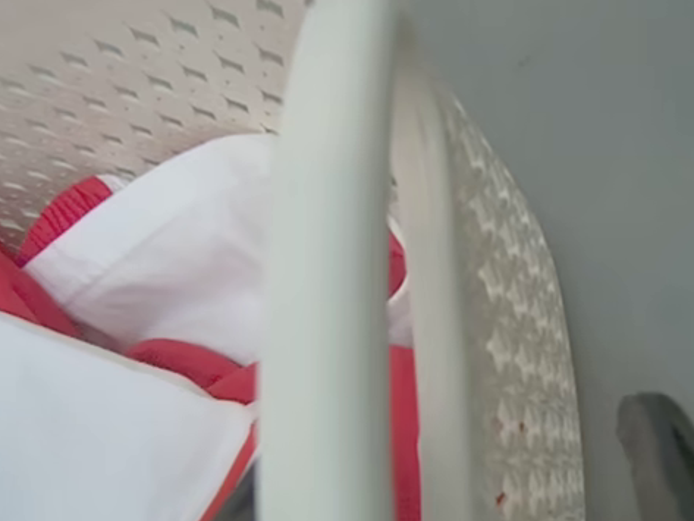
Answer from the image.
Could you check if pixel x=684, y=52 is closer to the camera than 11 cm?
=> Nope.
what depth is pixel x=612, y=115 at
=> Pixel x=612, y=115 sits about 21.6 cm away.
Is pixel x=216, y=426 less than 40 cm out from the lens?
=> Yep.
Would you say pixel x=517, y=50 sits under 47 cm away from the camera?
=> Yep.
